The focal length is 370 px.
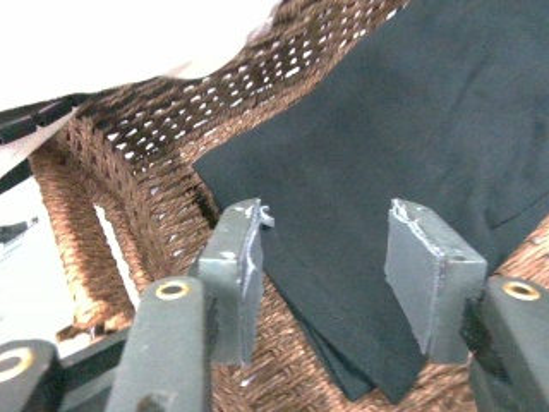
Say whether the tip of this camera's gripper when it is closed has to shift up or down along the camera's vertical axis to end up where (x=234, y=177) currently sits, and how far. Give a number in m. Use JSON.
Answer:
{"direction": "up", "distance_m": 0.025}

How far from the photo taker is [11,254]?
3.608ft

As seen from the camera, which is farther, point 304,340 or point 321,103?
point 321,103

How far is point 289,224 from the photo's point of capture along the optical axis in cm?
23.4

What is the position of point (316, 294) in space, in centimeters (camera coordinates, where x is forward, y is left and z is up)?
(21.5, -2.5, -5.1)

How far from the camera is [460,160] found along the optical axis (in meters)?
0.227

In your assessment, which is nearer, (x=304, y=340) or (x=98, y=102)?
(x=304, y=340)

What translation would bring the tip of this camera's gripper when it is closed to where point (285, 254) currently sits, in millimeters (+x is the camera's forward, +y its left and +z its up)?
(116, 8, -23)

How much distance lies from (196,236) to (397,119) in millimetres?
157

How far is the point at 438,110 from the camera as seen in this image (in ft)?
0.791

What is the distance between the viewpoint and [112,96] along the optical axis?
0.804 feet

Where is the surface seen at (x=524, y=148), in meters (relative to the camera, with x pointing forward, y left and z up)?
(0.219, -0.153, 0.035)

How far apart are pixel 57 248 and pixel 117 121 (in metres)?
0.148

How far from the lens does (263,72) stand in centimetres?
28.6

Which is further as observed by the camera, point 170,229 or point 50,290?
point 50,290

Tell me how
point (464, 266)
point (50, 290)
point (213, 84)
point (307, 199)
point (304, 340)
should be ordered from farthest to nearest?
point (50, 290) > point (213, 84) > point (307, 199) > point (304, 340) > point (464, 266)

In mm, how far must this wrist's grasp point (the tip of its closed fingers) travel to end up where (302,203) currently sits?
126

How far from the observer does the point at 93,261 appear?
0.457 feet

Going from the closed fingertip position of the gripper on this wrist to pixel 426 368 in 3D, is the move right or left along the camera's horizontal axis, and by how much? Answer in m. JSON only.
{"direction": "right", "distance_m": 0.064}

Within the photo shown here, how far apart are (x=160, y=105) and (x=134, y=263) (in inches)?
5.12

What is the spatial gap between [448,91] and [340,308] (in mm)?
160

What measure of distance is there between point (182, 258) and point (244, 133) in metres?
0.095

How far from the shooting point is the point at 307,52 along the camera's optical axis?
28.9cm

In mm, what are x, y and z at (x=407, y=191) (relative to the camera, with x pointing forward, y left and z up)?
(228, -83, 9)

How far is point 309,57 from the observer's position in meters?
0.292

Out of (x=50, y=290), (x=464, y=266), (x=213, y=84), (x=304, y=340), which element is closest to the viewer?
(x=464, y=266)
